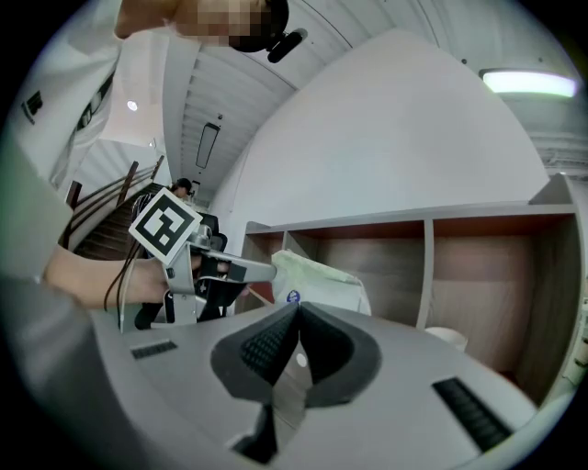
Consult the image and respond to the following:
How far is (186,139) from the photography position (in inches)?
70.60

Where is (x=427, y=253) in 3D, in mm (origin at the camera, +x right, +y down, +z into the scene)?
(161, 26, 138)

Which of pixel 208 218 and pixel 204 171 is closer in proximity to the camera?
pixel 208 218

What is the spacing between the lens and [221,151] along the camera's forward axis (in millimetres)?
2154

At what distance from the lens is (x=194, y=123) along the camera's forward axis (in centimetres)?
148.1

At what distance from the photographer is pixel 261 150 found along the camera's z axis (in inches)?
47.35

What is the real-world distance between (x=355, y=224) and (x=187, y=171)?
13.545 feet

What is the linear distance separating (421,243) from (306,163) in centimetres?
53.8

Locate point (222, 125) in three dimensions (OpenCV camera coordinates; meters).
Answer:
(-1.141, -1.590, 1.590)

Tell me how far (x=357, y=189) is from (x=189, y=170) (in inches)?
155.28

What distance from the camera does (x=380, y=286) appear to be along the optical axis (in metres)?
0.280

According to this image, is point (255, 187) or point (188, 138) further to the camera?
point (188, 138)

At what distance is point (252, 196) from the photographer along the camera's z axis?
1.017m

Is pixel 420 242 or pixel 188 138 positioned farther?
pixel 188 138

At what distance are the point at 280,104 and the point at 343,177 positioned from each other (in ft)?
5.383

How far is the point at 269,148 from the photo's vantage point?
3.390ft

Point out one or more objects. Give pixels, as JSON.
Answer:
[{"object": "pack", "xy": [321, 280]}]

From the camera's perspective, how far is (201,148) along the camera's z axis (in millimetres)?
1596
